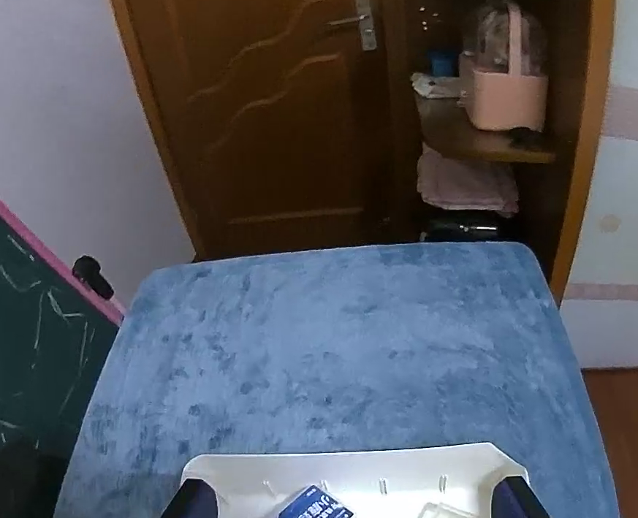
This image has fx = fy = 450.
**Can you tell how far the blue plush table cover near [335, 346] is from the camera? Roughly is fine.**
roughly 0.55 metres

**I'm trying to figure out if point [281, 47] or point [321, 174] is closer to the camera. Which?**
point [281, 47]

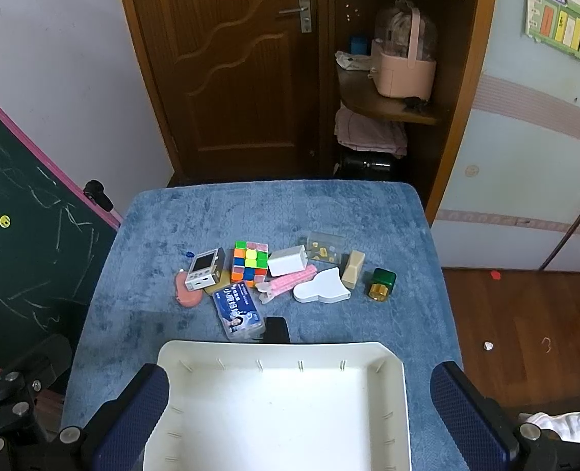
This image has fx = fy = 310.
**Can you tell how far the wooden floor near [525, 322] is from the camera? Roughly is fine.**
roughly 1.04 metres

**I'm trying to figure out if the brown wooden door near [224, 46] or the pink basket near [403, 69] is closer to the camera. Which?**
the pink basket

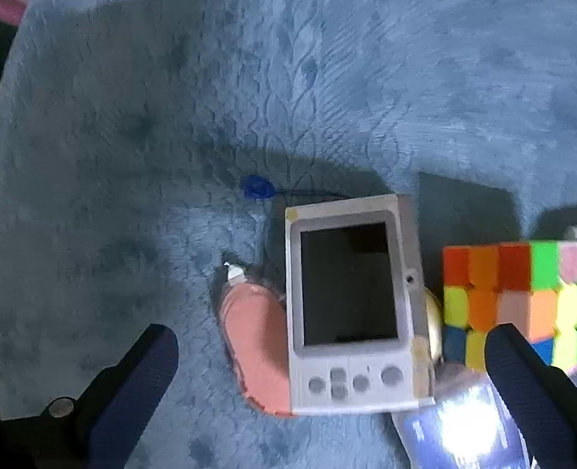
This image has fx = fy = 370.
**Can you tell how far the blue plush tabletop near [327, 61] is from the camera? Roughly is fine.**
roughly 0.17 metres

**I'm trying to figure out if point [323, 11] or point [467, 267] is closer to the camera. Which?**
point [467, 267]

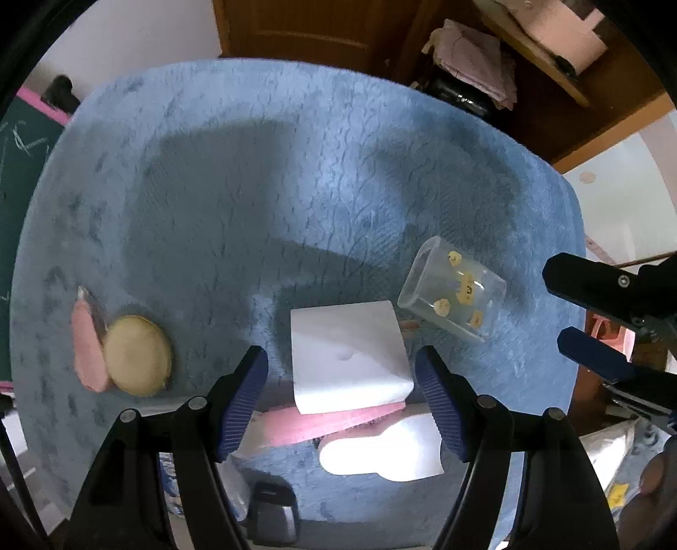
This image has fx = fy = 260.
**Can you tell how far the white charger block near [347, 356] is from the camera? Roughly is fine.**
roughly 0.11 metres

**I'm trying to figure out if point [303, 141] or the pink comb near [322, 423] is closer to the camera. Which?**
the pink comb near [322, 423]

